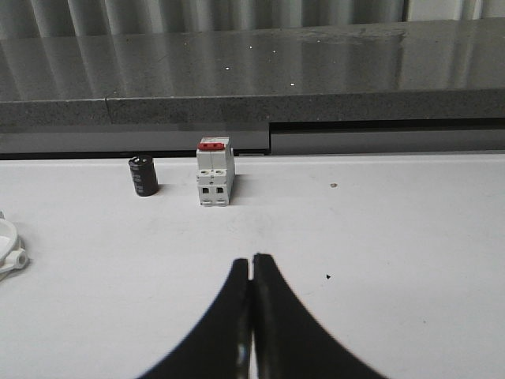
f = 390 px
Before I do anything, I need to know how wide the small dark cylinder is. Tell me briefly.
To fit around the small dark cylinder, the fingers should spread 3 centimetres.

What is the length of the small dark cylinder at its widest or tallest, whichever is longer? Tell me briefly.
From one end to the other, the small dark cylinder is roughly 5 centimetres.

